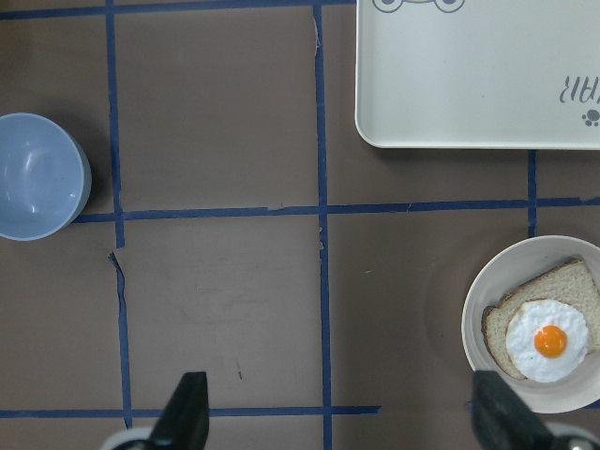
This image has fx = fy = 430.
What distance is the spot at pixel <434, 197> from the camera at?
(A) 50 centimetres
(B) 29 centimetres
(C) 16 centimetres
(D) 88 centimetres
(A) 50 centimetres
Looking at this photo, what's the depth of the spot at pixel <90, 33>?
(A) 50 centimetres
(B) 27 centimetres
(A) 50 centimetres
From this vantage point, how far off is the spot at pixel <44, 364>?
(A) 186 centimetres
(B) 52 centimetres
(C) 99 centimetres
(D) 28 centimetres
(B) 52 centimetres
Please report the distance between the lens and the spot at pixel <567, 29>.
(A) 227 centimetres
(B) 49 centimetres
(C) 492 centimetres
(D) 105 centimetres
(B) 49 centimetres
